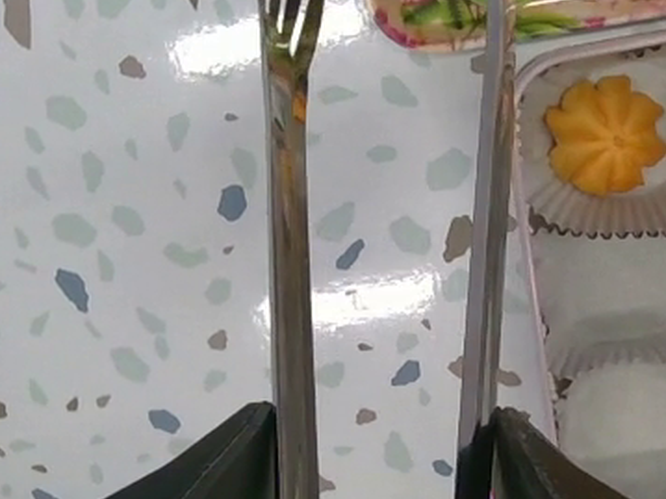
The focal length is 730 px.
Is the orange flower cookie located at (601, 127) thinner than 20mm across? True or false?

False.

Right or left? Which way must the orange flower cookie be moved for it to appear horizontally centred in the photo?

Left.

